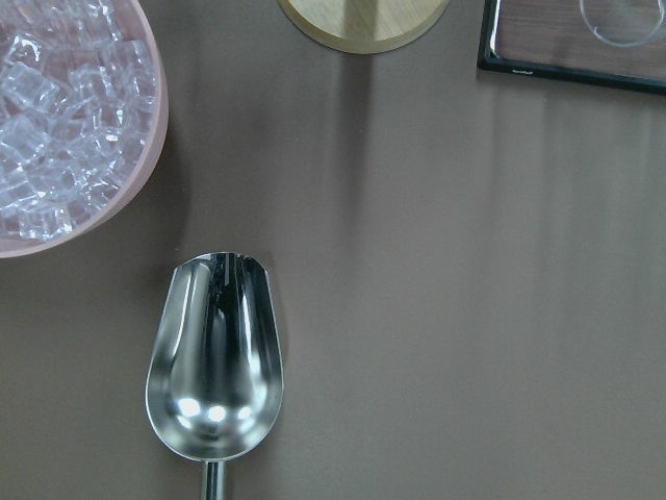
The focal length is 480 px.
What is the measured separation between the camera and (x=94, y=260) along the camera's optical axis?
1.240 ft

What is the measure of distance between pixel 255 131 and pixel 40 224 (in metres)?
0.165

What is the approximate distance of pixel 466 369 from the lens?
390mm

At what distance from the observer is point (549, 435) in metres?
0.393

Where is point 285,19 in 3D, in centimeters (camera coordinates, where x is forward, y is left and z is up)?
(38.1, 3.9, 18.1)

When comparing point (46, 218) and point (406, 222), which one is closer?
point (46, 218)

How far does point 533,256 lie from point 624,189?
3.67 inches

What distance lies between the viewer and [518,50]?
14.92 inches

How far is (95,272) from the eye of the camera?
37.8 centimetres

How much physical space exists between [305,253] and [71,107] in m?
0.194

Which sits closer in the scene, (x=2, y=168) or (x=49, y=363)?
(x=2, y=168)

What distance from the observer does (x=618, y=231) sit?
39.1 cm

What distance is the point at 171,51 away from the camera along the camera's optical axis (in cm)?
37.8

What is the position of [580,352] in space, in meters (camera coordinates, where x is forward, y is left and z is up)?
(0.392, -0.200, -0.085)

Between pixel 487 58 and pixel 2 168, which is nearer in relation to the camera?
pixel 2 168

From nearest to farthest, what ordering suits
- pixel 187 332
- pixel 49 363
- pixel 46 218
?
1. pixel 46 218
2. pixel 187 332
3. pixel 49 363

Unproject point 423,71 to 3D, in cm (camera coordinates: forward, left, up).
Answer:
(38.4, -7.1, 14.1)

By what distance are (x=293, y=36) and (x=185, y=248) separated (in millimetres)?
188

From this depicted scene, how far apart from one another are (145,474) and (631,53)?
1.668ft

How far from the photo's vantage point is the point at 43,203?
0.310 meters

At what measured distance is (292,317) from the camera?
386mm

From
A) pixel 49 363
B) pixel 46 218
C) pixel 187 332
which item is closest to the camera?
pixel 46 218

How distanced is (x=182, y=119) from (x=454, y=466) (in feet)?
1.159
